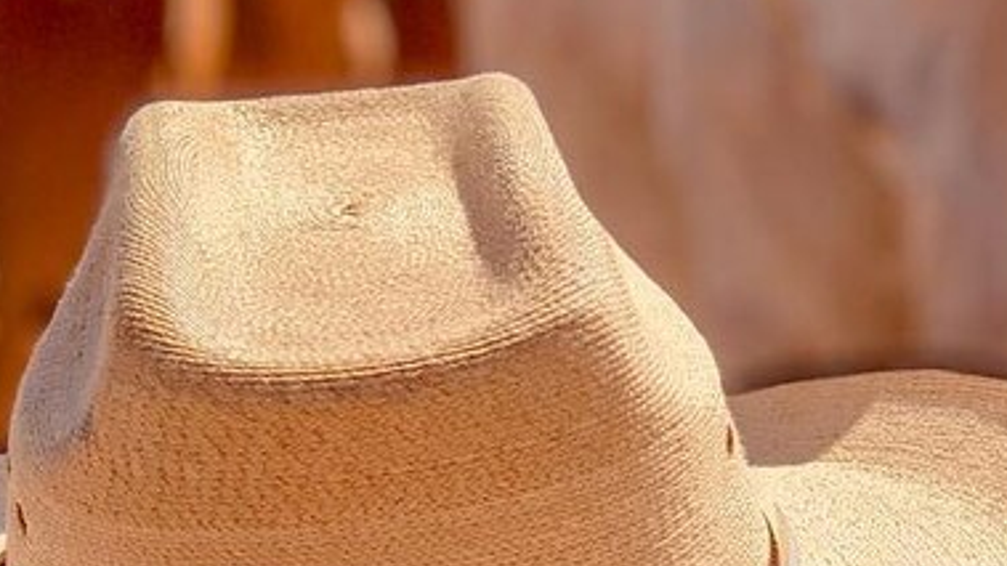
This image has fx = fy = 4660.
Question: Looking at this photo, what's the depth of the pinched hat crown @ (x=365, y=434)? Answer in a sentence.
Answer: I'd estimate 1042 millimetres.

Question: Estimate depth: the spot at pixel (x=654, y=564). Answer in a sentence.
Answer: I'd say 1078 millimetres.

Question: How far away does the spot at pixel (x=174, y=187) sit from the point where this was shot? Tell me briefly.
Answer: 1127 millimetres, roughly.

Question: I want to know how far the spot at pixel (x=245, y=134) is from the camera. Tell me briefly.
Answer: About 1178 millimetres.

